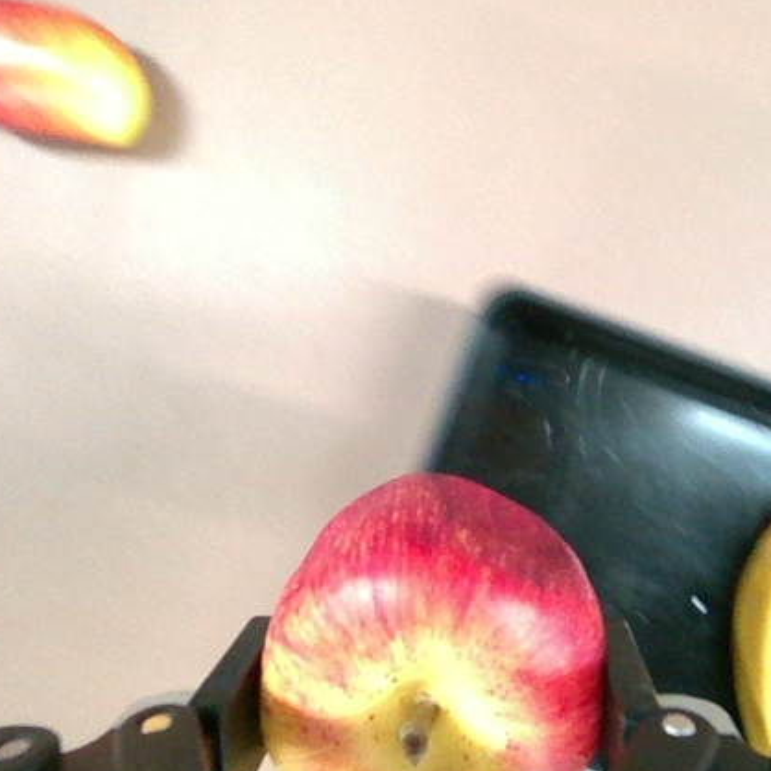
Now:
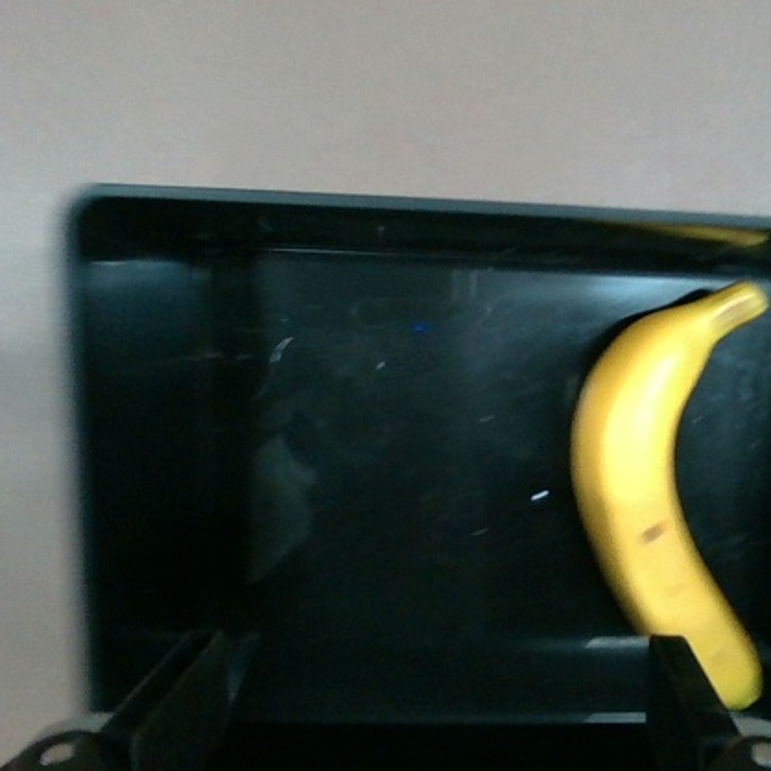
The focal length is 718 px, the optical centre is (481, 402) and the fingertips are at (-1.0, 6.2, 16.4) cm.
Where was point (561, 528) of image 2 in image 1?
[708, 638]
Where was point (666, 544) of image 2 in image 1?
out of view
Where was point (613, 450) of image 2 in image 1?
out of view
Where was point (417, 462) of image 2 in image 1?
[610, 540]
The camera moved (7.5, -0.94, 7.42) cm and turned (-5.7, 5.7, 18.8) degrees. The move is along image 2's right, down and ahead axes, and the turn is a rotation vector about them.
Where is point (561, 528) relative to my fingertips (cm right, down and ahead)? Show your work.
Match in image 1: (708, 638)
Lens distortion: small
Without the rotation = (708, 638) rotated by (5.7, -5.7, -18.8) degrees = (677, 487)
Parallax in x = 677 - 561 = 116 px
Pixels from centre = 677 - 481 = 196 px
Depth = (focal length * move right - pixels from centre * move ahead) / parallax = (718 * 7.5 - 196 * 7.42) / 116 = (5385 - 1454.32) / 116 = 3930.68 / 116 = 33.9 cm
Right of the camera = (x - centre x) * depth / focal length = (561 - 481) * 33.9 / 718 = 3.8 cm
Down from the camera = (y - centre y) * depth / focal length = (528 - 402) * 33.9 / 718 = 5.9 cm
From the fingertips = (right, down, depth) - fingertips = (3.8, 5.9, 33.9) - (-1.0, 6.2, 16.4) = (4.8, -0.3, 17.5) cm
Between the fingers? no
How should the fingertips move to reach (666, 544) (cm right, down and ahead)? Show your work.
Match in image 1: out of view, so can't triangulate
Depth ~ 29.6 cm
Right of the camera = (x - centre x) * depth / focal length = (666 - 481) * 29.6 / 718 = 7.6 cm
Down from the camera = (y - centre y) * depth / focal length = (544 - 402) * 29.6 / 718 = 5.9 cm
From the fingertips = (right, down, depth) - fingertips = (7.6, 5.9, 29.6) - (-1.0, 6.2, 16.4) = (8.6, -0.3, 13.2) cm
Between the fingers? no
